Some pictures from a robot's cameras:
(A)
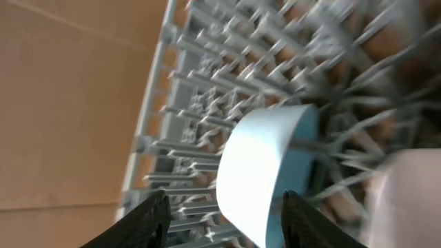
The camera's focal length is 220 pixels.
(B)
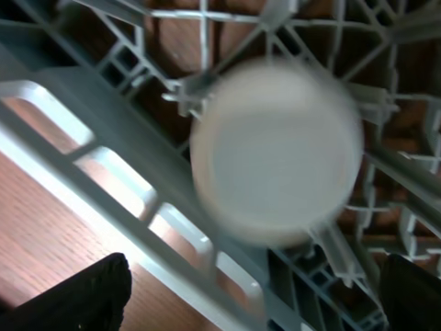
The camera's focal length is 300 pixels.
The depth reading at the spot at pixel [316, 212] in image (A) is 7.2cm.
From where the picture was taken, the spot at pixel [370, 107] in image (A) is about 20.4cm away.
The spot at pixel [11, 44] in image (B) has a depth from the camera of 15.2cm.
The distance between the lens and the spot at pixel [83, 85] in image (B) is 15.9cm.
